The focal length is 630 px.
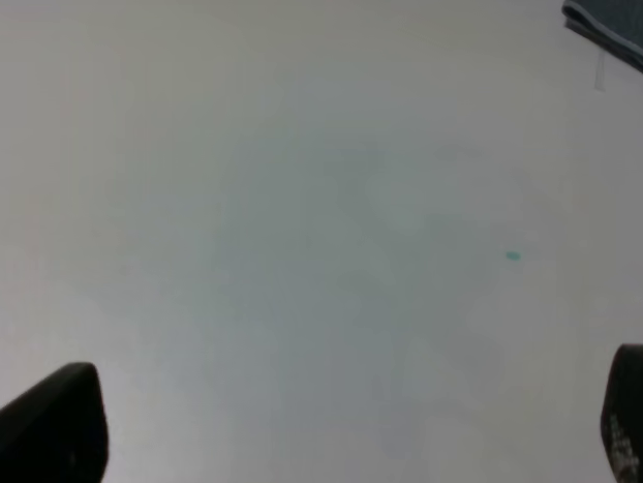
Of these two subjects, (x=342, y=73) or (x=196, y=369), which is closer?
(x=196, y=369)

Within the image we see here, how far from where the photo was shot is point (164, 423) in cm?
35.0

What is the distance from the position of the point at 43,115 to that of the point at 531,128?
1.170 ft

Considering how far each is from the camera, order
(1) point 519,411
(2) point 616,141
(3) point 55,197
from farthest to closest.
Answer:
1. (2) point 616,141
2. (3) point 55,197
3. (1) point 519,411

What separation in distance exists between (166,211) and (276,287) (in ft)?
0.305

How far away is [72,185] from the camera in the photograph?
0.428 metres

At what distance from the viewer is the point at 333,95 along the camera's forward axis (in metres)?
0.479

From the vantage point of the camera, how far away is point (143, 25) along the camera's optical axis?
1.675ft

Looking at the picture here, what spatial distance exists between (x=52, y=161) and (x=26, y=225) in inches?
2.07

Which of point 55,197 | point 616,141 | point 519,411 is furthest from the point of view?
point 616,141

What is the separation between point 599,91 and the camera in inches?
19.30

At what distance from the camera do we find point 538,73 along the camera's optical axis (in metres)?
0.498

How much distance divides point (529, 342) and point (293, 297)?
5.76 inches

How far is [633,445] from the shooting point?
98 millimetres

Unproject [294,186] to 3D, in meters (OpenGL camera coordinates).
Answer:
(-0.019, 0.038, -0.435)

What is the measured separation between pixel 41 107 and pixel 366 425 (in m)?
0.324

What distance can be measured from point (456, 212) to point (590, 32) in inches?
8.27

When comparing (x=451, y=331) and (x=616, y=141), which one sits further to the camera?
(x=616, y=141)

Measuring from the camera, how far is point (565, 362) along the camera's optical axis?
376 millimetres

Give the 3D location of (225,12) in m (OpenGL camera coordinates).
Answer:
(-0.079, 0.188, -0.522)

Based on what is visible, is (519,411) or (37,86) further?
(37,86)

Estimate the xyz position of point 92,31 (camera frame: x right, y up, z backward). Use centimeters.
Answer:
(-18.2, 16.7, -50.4)

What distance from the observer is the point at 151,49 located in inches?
19.58
